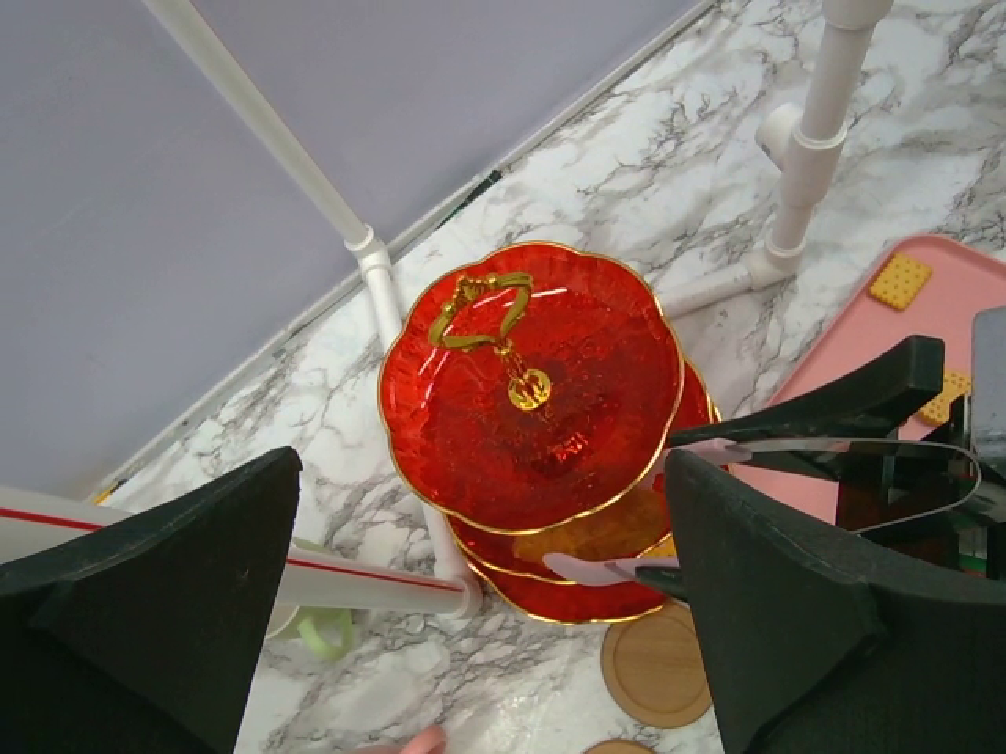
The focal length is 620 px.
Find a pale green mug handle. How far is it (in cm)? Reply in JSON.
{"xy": [326, 651], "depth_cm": 47.8}
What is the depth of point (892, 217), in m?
0.55
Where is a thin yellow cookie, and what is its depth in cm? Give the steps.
Pixel: (903, 275)
Edges: (884, 270), (918, 293)
Size in the image = sqrt((918 - 884)**2 + (293 - 270)**2) = 41 px
Physical size ~ 3.3 cm
Depth = focal length * physical size / size in the image = 620 * 3.3 / 41 = 49.9 cm
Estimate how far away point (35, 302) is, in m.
0.51
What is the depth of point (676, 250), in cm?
59.8
